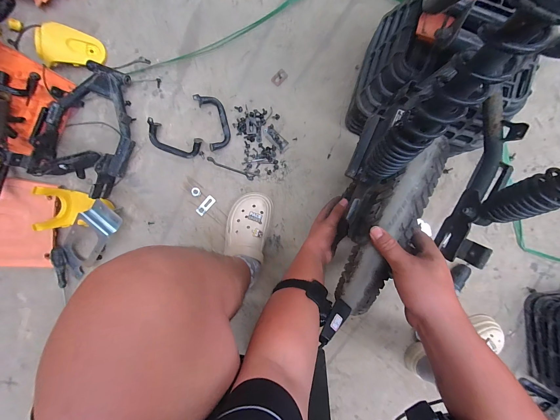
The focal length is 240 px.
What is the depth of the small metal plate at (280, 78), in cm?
67.0
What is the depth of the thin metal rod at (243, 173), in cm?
67.5
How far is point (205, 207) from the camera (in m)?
0.684
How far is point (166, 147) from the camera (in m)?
0.647
